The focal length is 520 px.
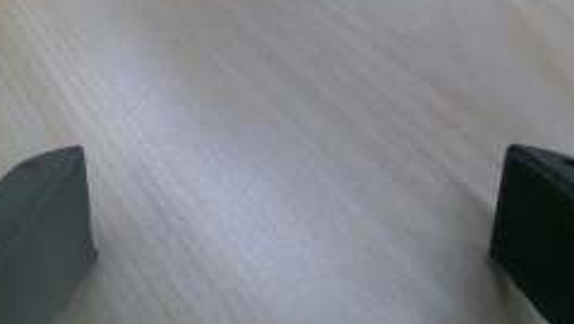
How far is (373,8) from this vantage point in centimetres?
13.5

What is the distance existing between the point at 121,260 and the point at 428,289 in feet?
0.199

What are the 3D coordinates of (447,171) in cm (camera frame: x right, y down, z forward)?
(3.5, 0.2, 11.6)

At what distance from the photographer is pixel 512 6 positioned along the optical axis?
0.454 feet

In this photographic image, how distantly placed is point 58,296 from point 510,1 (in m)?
0.128

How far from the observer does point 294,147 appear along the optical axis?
0.116 meters

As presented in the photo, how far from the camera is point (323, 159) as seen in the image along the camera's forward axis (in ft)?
0.378

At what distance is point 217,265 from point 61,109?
0.171 feet

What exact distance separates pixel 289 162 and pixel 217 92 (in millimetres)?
24

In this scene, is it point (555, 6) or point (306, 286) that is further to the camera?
point (555, 6)

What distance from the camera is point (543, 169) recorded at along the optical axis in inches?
3.19

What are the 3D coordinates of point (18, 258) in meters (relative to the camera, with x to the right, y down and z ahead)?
(-0.033, 0.012, 0.063)

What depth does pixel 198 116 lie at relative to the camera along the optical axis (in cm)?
11.8

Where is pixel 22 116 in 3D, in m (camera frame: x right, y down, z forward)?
(-0.061, -0.011, 0.115)

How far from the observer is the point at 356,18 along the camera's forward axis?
134 mm

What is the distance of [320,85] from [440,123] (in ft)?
0.094

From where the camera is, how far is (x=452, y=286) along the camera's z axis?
0.346 ft

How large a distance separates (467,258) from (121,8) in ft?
0.331

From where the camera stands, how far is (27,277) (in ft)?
0.214

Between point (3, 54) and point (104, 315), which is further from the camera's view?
point (3, 54)

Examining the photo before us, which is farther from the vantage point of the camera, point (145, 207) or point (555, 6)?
point (555, 6)
